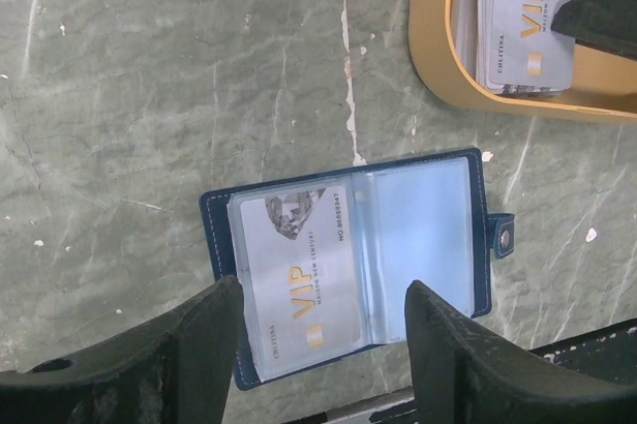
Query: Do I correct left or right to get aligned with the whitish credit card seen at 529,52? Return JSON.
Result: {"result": "right"}
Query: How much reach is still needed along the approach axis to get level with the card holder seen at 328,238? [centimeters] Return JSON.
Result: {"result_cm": 6.0}
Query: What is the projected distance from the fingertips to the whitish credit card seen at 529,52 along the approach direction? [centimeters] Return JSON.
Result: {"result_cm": 13.5}
